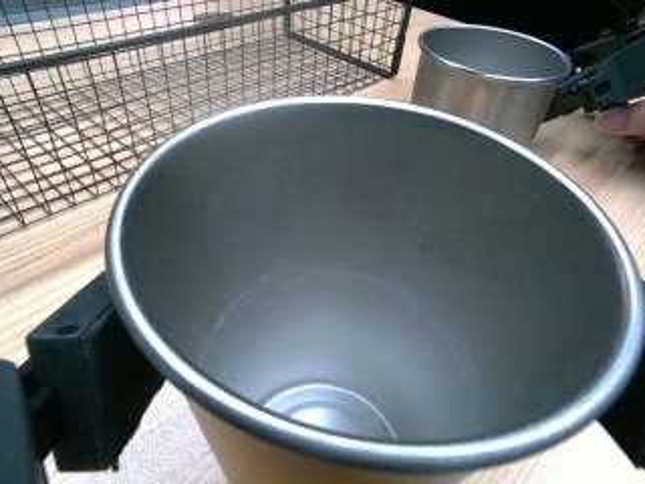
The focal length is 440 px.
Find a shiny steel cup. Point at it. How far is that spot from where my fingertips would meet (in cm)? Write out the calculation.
Where the fingertips would meet: pixel (350, 271), depth ≈ 11.4 cm
Shiny steel cup: pixel (500, 81), depth ≈ 19.9 cm
Ahead = object depth - fingertip depth = 19.9 - 11.4 = 8.5 cm
Right of the fingertips ≈ 7.7 cm
Down from the fingertips ≈ -8.1 cm
Total distance = √(ahead² + right² + down²) = √(8.5² + 7.7² + (-8.1)²) = 14.0 cm
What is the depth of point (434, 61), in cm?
21.6
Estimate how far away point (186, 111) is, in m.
0.323
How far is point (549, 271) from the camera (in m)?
0.080
